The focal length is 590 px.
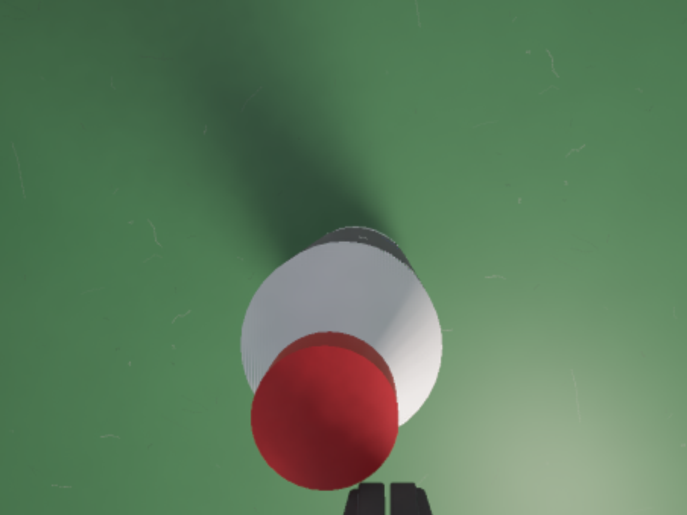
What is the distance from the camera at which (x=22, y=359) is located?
12.90 inches

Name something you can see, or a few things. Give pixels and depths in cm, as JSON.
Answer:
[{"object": "bottle", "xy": [332, 375], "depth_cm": 11.8}]

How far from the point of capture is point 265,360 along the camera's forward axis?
152mm

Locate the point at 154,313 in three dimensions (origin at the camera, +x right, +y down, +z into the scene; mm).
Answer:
(-101, 30, 321)

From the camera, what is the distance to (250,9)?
0.303 meters

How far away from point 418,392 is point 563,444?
0.191 meters

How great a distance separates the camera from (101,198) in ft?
1.040

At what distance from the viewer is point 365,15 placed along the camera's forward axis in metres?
0.301

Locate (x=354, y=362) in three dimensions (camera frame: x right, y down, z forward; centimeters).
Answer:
(0.2, 2.1, 11.8)

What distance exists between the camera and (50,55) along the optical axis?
12.25 inches

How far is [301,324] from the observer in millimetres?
145

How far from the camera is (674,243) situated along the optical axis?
0.303 m
